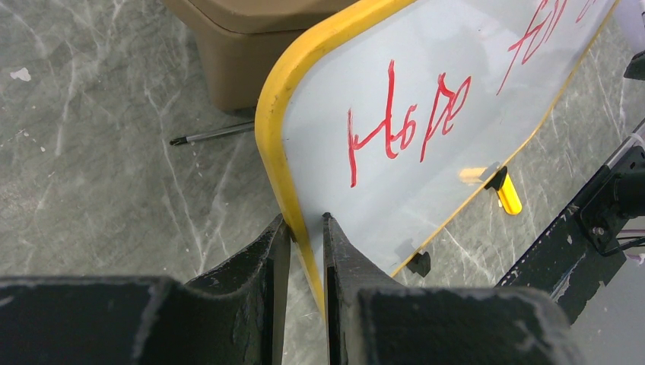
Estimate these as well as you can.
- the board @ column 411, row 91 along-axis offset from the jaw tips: 2.8 centimeters
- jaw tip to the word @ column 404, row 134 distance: 5.8 centimeters
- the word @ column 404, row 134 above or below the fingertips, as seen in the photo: above
